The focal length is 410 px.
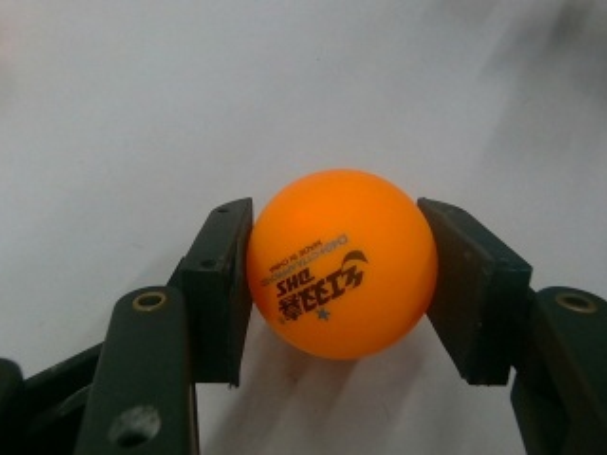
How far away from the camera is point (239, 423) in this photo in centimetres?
10.1

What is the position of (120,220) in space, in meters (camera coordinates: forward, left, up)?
(0.128, 0.058, 0.002)

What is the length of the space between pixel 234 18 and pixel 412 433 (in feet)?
0.60

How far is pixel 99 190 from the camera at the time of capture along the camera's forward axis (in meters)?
0.13

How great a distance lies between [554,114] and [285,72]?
0.363 feet

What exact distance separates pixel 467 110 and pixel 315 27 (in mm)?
79

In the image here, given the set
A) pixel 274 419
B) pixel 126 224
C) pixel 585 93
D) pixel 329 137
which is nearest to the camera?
pixel 274 419

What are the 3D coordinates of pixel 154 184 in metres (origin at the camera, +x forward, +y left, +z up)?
(0.136, 0.050, 0.014)

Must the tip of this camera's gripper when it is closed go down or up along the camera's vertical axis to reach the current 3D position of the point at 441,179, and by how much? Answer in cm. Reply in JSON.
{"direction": "up", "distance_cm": 2.3}

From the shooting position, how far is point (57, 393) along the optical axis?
0.207 ft

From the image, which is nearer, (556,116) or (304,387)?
(304,387)

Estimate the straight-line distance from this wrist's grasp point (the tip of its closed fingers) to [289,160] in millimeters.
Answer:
47

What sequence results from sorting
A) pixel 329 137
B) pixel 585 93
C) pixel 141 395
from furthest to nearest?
pixel 585 93 > pixel 329 137 > pixel 141 395

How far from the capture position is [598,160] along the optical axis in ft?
0.51

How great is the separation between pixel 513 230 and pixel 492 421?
0.202 ft

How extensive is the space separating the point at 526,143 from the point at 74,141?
16.8cm

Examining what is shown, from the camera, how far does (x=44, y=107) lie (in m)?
0.15

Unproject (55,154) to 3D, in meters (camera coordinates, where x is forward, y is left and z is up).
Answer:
(0.140, 0.087, 0.026)

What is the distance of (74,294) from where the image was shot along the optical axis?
114mm

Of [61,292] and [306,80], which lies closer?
[61,292]

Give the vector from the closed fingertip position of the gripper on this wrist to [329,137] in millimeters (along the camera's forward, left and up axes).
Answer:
(40, -2, 40)

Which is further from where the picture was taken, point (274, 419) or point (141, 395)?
point (274, 419)

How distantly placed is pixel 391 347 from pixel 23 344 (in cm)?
9.9

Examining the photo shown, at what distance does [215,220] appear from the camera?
93mm

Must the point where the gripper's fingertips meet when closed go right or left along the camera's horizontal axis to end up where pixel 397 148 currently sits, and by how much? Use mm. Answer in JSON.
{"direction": "right", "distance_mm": 28}

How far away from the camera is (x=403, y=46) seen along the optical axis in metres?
0.18

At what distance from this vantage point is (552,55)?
188 millimetres
